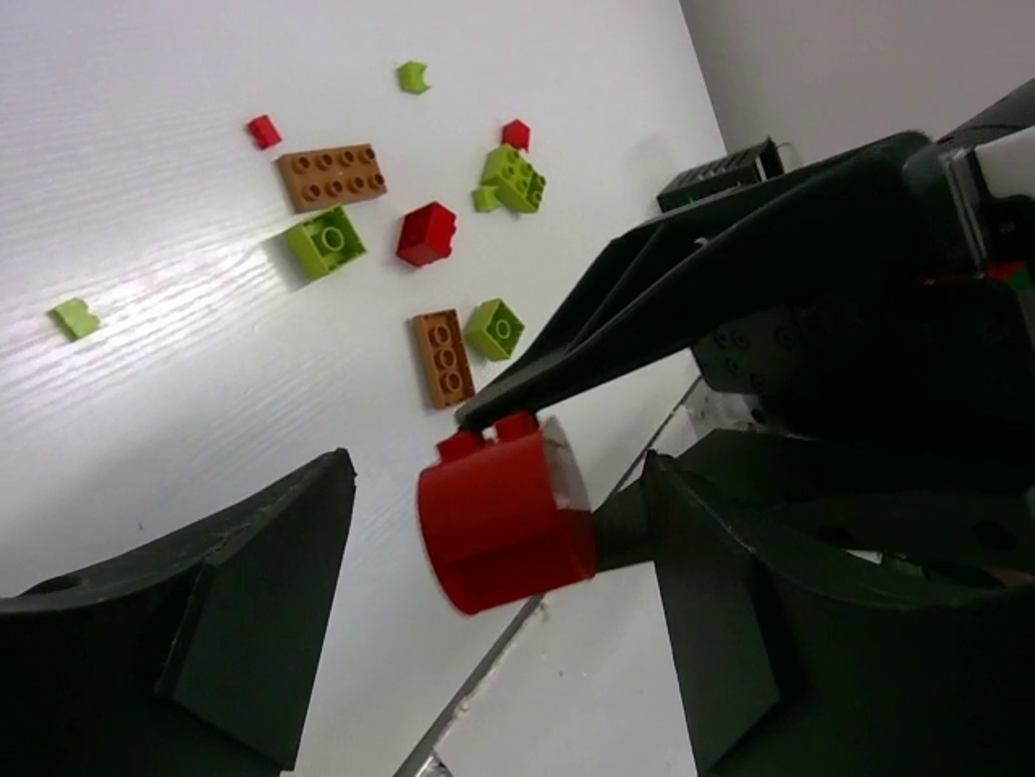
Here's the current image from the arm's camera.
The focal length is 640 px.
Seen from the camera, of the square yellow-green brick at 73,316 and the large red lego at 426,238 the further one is the large red lego.
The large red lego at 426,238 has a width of 1.3 inches.
